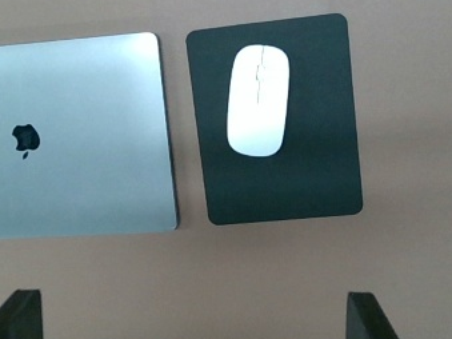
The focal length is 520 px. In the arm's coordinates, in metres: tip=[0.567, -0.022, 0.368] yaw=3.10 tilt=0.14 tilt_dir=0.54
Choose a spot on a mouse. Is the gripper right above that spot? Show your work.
Mouse: pixel (260, 100)
Spot straight below the gripper: (259, 113)
Error right in the picture ~ 0.001 m
Error up in the picture ~ 0.012 m
Picture right, in the arm's axes = (cos(yaw), sin(yaw)) = (cos(3.10), sin(3.10)) = (-0.999, 0.042)
Picture up, in the arm's axes = (-sin(yaw), cos(yaw)) = (-0.042, -0.999)
Move = error right * picture right + error up * picture up = 0.001 * (-0.999, 0.042) + 0.012 * (-0.042, -0.999) = (-0.002, -0.012) m
Target = tip + move = (0.567, -0.022) + (-0.002, -0.012) = (0.565, -0.034) m
Distance to move = sqrt((-0.002)**2 + (-0.012)**2) = 0.012 m
Lined up (within 0.02 m)? 0.012 < 0.02, so yes
